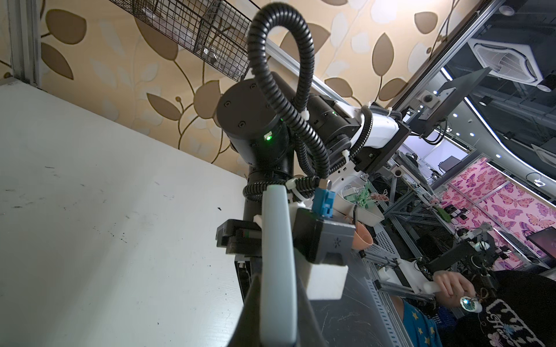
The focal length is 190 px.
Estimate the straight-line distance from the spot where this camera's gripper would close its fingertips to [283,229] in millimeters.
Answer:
35

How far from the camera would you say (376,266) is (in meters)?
0.86

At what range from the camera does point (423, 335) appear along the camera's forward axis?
758 millimetres

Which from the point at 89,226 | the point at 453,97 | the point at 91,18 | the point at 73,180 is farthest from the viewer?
the point at 453,97

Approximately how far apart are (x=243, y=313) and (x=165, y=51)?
68.9 centimetres

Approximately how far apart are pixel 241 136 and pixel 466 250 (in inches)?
42.61

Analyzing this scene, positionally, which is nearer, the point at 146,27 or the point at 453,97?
the point at 146,27

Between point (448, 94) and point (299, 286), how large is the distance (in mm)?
813

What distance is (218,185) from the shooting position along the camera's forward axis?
0.65 m

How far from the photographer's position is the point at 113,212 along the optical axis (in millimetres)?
413

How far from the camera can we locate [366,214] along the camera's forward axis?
0.92 m

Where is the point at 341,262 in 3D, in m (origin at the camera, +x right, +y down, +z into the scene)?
(0.040, 0.051, 0.119)

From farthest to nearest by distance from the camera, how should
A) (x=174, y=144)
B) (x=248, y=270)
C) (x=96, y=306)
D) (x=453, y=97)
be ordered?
(x=174, y=144) → (x=453, y=97) → (x=96, y=306) → (x=248, y=270)

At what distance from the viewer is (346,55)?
60.3 centimetres

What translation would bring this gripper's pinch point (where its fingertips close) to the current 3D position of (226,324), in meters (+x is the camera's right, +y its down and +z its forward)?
(-0.103, 0.233, 0.296)

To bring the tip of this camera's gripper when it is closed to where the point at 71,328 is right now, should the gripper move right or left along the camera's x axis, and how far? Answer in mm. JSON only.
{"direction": "left", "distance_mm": 297}

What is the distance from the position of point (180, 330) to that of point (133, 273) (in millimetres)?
131

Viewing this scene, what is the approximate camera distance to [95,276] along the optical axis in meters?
0.33

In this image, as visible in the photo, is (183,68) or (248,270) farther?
(183,68)

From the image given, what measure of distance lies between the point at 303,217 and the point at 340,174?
14.26 inches

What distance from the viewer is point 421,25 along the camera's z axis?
57.8cm

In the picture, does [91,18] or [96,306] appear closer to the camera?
[96,306]

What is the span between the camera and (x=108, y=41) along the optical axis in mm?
530

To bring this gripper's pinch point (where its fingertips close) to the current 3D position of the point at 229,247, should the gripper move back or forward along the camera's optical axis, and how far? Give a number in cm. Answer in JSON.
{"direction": "forward", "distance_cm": 7.9}

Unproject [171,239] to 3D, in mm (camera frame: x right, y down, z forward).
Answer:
(-243, 142, 444)

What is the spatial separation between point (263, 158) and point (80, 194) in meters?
0.46

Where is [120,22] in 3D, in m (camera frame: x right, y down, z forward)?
(-0.416, -0.373, 0.510)
